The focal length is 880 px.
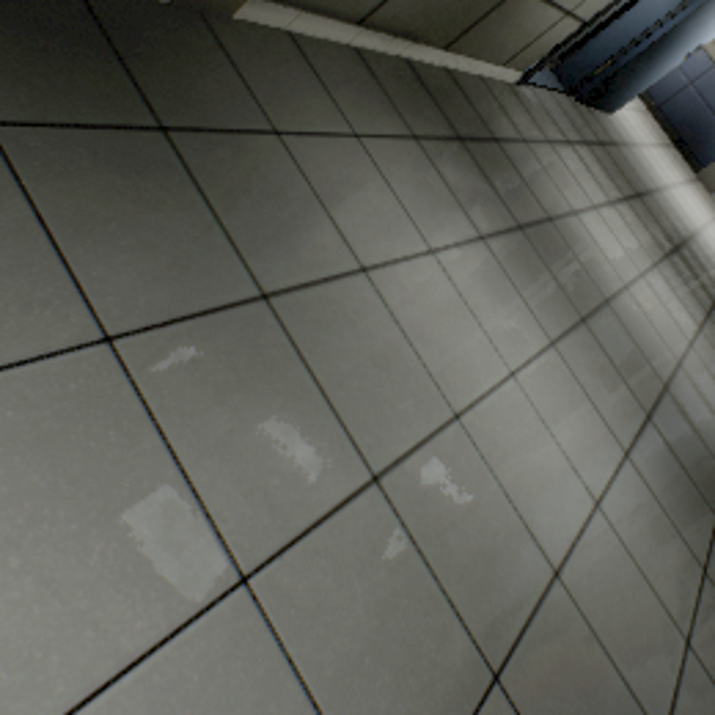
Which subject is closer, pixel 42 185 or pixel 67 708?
pixel 67 708

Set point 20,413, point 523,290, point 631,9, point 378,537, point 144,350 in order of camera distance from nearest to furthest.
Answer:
point 20,413
point 144,350
point 378,537
point 523,290
point 631,9

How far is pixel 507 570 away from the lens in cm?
238

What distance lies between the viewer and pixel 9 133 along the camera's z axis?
186 centimetres

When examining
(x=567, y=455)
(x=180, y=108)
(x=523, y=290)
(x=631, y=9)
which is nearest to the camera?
(x=180, y=108)

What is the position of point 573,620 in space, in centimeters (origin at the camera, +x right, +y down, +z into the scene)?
(59, 67, 249)

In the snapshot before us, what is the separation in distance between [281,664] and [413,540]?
1.71 feet

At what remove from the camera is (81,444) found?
163 cm

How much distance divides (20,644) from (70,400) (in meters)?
0.40

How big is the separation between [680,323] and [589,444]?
2365 millimetres

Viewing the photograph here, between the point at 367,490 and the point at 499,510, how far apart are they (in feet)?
1.75

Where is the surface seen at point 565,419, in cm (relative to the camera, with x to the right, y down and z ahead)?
(74, 20, 315)

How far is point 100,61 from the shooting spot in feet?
7.23

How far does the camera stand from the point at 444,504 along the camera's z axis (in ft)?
7.61

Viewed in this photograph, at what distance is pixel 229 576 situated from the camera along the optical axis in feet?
5.65

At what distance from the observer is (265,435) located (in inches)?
77.5

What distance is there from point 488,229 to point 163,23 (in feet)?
5.22

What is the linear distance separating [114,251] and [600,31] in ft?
17.9

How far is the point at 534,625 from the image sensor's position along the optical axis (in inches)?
92.2

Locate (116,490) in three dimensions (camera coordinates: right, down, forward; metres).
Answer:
(-0.38, 0.19, 1.64)

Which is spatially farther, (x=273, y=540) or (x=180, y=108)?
(x=180, y=108)

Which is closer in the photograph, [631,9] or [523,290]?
[523,290]

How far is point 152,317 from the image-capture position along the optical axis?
1898mm
